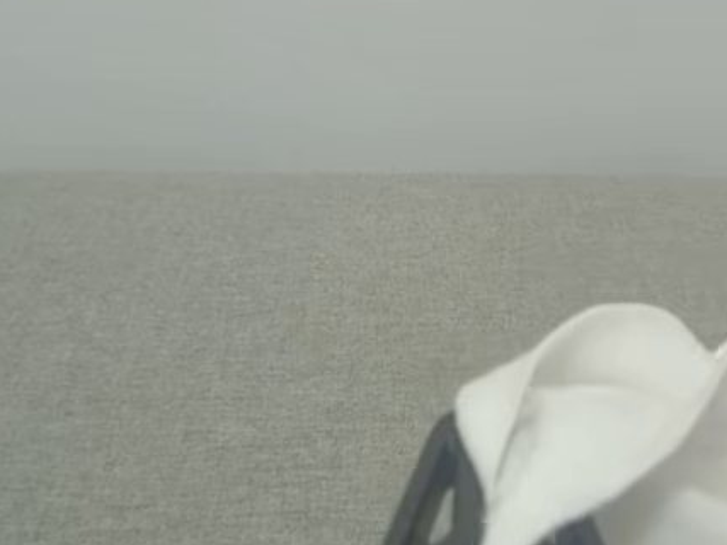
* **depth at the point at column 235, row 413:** 272 mm.
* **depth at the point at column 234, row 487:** 246 mm.
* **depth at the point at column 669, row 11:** 530 mm.
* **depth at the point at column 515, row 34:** 548 mm.
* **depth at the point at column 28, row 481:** 256 mm.
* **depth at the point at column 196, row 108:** 594 mm.
